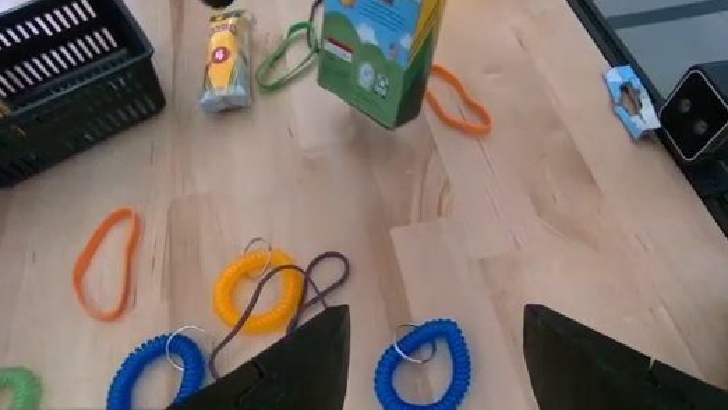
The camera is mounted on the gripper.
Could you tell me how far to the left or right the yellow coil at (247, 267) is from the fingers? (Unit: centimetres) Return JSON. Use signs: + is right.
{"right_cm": -10.2}
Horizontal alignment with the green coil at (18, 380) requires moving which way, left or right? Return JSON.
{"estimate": "left"}
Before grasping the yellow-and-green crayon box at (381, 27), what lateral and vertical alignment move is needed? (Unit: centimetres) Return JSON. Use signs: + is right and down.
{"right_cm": -2.0, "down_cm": -8.7}
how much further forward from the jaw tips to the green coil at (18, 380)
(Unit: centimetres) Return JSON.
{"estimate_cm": 11.0}
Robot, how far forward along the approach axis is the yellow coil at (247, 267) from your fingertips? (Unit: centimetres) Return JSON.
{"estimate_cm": 15.5}
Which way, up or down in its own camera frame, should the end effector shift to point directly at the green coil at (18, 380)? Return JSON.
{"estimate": "down"}
